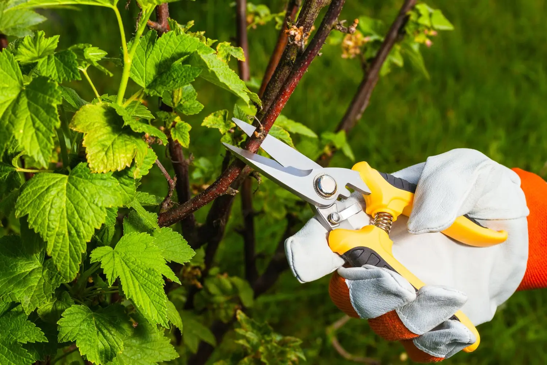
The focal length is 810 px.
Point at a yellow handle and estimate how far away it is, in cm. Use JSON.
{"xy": [404, 206], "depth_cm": 51.7}
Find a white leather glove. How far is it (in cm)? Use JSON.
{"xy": [436, 252], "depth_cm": 52.5}
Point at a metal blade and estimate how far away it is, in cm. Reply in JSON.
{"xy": [303, 177], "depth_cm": 49.8}
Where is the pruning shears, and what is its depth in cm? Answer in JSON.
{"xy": [355, 216], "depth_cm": 51.1}
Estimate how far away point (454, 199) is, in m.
0.497
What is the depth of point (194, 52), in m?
0.444
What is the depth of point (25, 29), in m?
0.553
